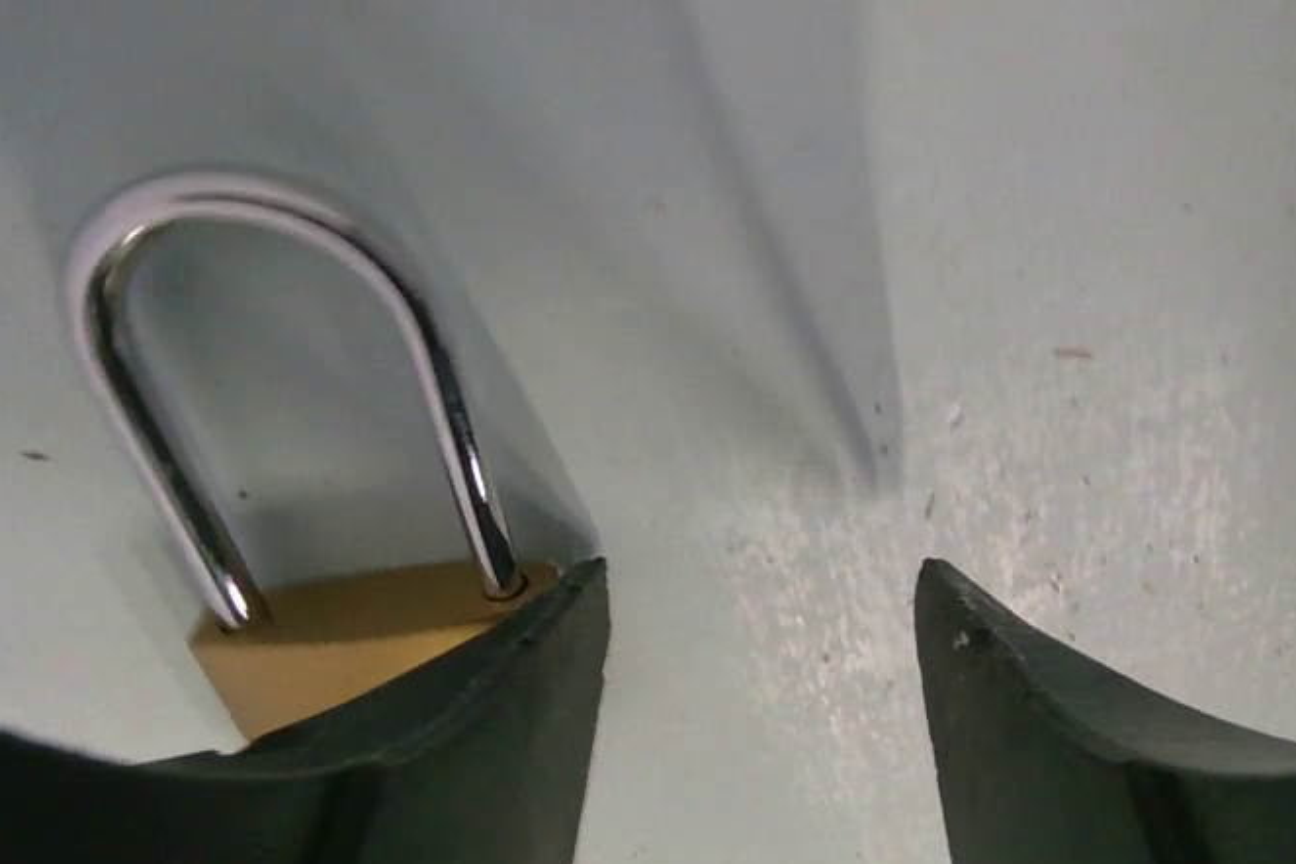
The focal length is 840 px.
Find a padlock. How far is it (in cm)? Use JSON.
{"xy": [303, 646], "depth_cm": 13.4}
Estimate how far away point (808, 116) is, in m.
0.11
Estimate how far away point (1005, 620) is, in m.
0.11
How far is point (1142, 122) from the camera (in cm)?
12.1
